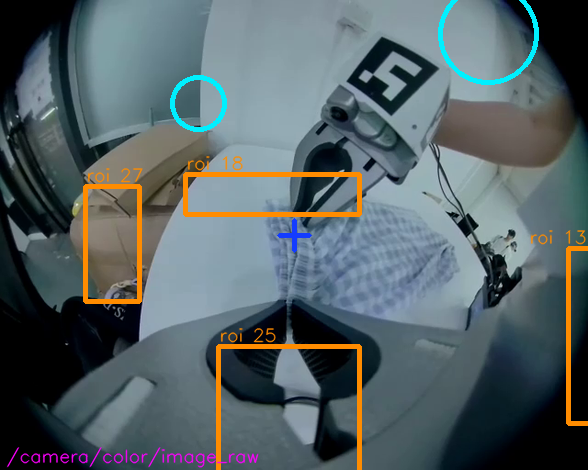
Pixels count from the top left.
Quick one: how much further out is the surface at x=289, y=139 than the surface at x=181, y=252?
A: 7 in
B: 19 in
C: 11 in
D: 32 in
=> C
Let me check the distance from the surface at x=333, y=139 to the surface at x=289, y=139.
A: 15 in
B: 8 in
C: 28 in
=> A
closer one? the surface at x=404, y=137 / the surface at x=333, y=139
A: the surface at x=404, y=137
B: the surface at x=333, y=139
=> A
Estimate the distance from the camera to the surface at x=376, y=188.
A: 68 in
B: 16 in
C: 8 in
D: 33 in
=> B
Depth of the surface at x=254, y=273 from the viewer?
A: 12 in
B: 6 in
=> B
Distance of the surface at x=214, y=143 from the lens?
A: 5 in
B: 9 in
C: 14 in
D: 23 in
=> C
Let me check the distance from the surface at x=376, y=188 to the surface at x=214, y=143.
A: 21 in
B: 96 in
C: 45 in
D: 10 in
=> A
